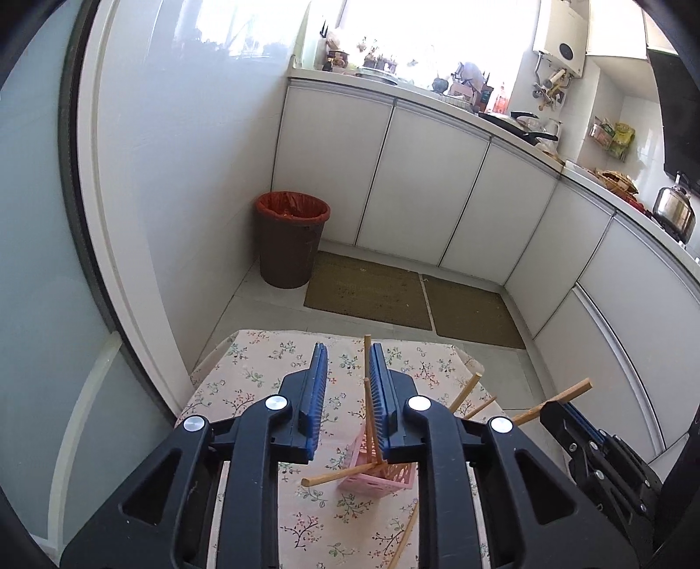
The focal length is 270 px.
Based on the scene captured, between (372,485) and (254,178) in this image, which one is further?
(254,178)

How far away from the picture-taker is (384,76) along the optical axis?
44.20 inches

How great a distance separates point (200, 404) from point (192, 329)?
0.331 meters

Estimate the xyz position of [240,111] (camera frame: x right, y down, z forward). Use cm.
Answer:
(-27.9, -44.4, 54.1)

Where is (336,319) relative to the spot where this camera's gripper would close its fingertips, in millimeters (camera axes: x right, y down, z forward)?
(-47, 80, 808)

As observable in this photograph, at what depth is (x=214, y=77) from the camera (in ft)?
1.197

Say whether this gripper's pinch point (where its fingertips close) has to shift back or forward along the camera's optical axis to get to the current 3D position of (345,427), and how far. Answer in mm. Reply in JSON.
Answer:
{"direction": "forward", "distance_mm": 253}

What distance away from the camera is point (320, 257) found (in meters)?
1.203

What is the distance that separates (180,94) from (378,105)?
72.1 cm

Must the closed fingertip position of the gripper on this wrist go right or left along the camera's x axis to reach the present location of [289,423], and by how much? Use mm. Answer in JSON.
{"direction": "left", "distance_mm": 19}

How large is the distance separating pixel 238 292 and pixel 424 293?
77.8cm

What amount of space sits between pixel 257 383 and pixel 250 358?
5.2cm

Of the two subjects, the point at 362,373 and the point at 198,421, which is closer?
the point at 198,421

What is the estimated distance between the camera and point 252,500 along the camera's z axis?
0.141 feet

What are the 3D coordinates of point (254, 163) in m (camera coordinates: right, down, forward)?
(-0.310, -0.400, 0.776)

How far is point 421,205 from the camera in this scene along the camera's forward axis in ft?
3.432

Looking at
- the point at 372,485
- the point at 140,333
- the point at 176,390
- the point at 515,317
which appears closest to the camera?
the point at 140,333

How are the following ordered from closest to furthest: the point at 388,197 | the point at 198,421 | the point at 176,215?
the point at 198,421
the point at 176,215
the point at 388,197

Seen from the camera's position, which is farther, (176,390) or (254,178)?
(254,178)

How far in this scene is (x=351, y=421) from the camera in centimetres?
39.3

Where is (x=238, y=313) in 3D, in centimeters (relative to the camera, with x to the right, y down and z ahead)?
(-37.7, 9.1, 85.6)

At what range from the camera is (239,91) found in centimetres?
48.7

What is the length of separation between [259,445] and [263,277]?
39.23 inches

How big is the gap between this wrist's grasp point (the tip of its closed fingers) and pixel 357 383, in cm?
34.4

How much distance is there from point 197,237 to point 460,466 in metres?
0.650

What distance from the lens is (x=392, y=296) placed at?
3.633ft

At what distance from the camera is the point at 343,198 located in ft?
3.443
